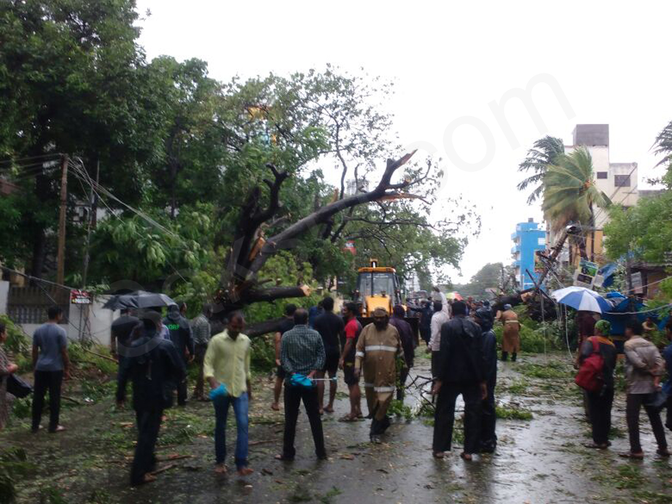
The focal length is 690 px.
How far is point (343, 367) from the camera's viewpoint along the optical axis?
10.5 m

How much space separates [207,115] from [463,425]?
19294mm

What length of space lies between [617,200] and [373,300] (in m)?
33.7

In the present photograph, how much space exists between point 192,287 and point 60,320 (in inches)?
247

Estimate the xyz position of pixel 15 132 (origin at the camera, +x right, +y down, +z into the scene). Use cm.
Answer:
(-893, -334, 1912)

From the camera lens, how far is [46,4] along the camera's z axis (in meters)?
20.3

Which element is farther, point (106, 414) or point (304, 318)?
point (106, 414)

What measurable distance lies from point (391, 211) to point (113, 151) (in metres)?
13.2

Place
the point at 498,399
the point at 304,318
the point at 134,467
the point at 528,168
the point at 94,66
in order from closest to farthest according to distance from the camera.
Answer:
the point at 134,467 < the point at 304,318 < the point at 498,399 < the point at 94,66 < the point at 528,168

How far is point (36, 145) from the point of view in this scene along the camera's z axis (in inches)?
838

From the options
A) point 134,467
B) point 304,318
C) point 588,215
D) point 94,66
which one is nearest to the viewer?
point 134,467

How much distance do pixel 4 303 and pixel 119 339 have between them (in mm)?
10287

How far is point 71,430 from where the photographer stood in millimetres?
9812

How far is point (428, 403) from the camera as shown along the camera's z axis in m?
10.8

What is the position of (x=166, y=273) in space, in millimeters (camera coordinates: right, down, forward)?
(-5072, 643, 20453)

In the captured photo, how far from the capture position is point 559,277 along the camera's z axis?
1118 inches

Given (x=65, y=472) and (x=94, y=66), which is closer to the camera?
(x=65, y=472)

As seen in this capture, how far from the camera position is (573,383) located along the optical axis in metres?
15.6

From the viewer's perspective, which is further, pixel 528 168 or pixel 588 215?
pixel 528 168

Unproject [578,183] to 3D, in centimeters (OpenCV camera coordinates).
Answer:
(1201, -337, 3391)

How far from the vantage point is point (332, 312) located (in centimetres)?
1057

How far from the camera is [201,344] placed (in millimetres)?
12422

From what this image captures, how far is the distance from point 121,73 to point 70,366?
969cm
